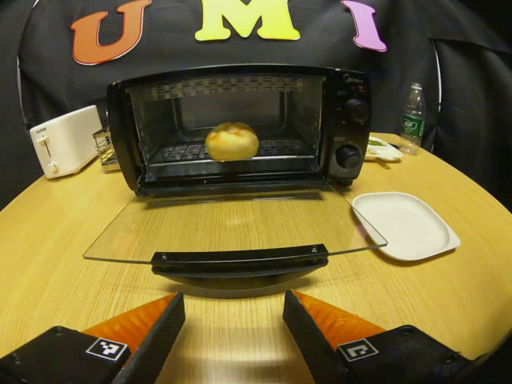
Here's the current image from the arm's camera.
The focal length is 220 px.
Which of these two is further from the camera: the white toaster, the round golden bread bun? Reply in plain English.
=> The white toaster is farther.
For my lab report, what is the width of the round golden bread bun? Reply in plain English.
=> Something like 65mm.
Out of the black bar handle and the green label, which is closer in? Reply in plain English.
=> The black bar handle is the nearer one.
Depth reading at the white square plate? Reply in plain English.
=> The white square plate sits about 224mm away.
